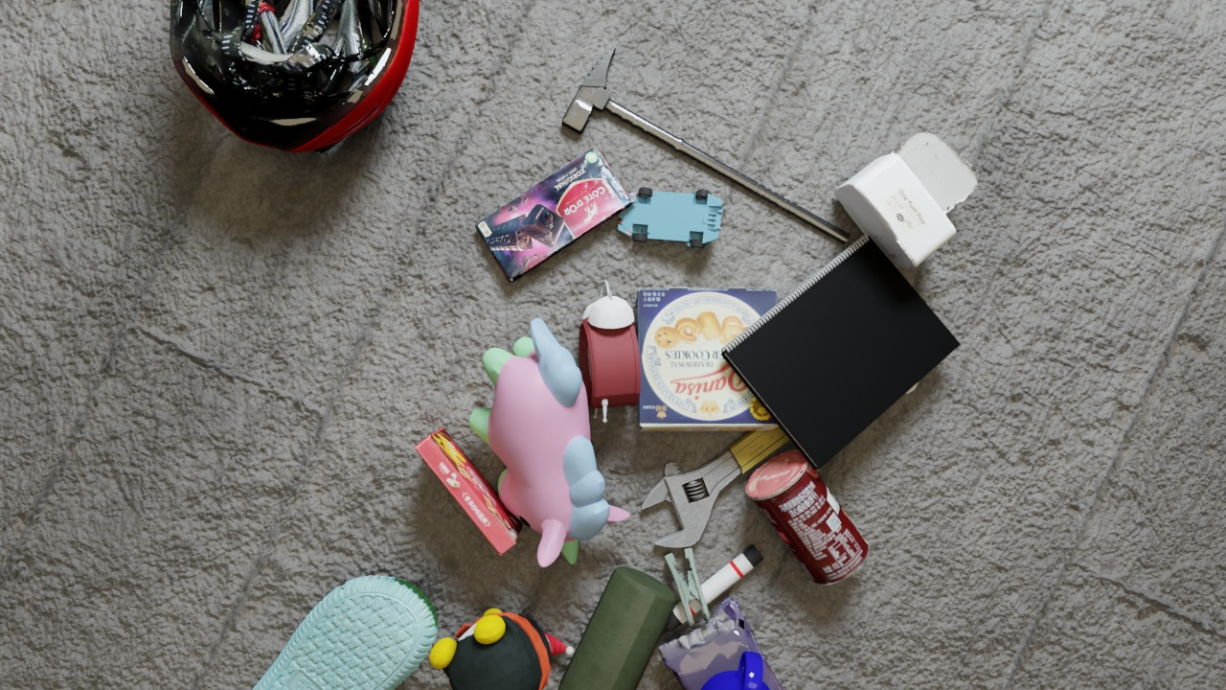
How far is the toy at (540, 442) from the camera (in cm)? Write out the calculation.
Opposite edges: (487, 349), (575, 560)
Real size ~ 21.9 cm
Size in the image = sqrt((575 - 487)**2 + (560 - 349)**2) = 229 px
Focal length ~ 880 px
Depth = focal length * real size / size in the image = 880 * 21.9 / 229 = 84.2 cm
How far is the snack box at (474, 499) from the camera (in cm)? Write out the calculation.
Opposite edges: (427, 436), (514, 545)
Real size ~ 13.9 cm
Size in the image = sqrt((514 - 427)**2 + (545 - 436)**2) = 139 px
Depth = focal length * real size / size in the image = 880 * 13.9 / 139 = 88.0 cm
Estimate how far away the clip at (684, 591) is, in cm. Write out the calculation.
Opposite edges: (684, 548), (705, 623)
Real size ~ 8.0 cm
Size in the image = sqrt((705 - 684)**2 + (623 - 548)**2) = 78 px
Depth = focal length * real size / size in the image = 880 * 8.0 / 78 = 90.3 cm
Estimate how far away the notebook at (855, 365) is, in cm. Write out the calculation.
Opposite edges: (769, 412), (915, 290)
Real size ~ 19.1 cm
Size in the image = sqrt((915 - 769)**2 + (412 - 290)**2) = 190 px
Depth = focal length * real size / size in the image = 880 * 19.1 / 190 = 88.5 cm
